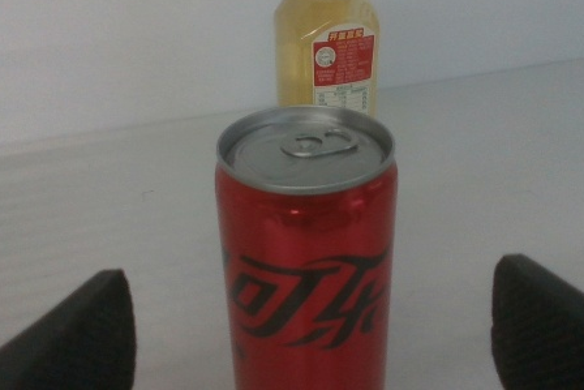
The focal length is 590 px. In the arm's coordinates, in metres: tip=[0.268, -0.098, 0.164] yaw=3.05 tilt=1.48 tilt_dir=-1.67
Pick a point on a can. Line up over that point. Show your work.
Can: at (306, 245)
Where the gripper would land: below the picture
Offset right in the picture ≈ -0.001 m
Offset up in the picture ≈ 0.043 m
Picture right, in the arm's axes = (cos(yaw), sin(yaw)) = (cos(3.05), sin(3.05)) = (-0.996, 0.091)
Picture up, in the arm's axes = (-sin(yaw), cos(yaw)) = (-0.091, -0.996)
Move = offset right × picture right + offset up × picture up = -0.001 × (-0.996, 0.091) + 0.043 × (-0.091, -0.996) = (-0.003, -0.043) m
New position = tip + move = (0.268, -0.098) + (-0.003, -0.043) = (0.265, -0.141) m
Length of the move = √((-0.003)² + (-0.043)²) = 0.043 m
Lined up already (within 0.02 m)? 0.043 ≥ 0.02, so no
